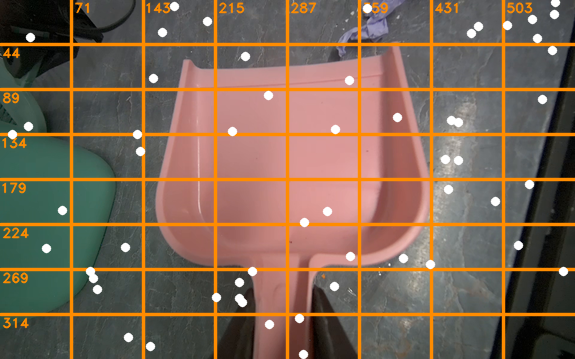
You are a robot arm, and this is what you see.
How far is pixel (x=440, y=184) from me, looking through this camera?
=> 171 mm
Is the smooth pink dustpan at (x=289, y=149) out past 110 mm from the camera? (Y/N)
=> Y
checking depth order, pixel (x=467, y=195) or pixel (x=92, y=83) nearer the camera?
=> Pixel (x=467, y=195)
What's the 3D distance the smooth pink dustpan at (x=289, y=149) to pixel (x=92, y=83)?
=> 348 mm
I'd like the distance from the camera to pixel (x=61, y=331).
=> 247 mm
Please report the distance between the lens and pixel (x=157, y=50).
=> 275 mm
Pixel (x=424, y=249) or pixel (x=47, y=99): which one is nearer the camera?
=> Pixel (x=424, y=249)
